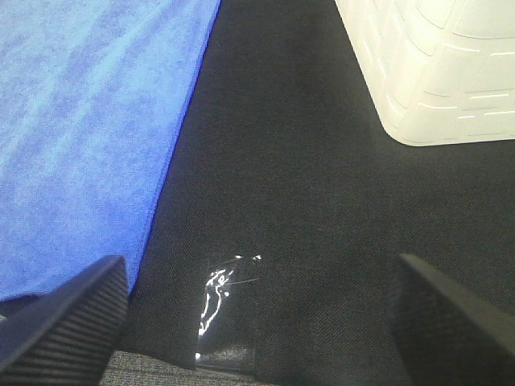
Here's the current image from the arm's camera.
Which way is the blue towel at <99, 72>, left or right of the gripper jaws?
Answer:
left
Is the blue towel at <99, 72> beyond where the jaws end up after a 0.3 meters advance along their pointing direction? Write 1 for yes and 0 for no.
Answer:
1
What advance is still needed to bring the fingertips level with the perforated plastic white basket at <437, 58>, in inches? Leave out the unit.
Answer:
9.5
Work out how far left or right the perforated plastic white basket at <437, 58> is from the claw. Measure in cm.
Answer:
right: 15.2
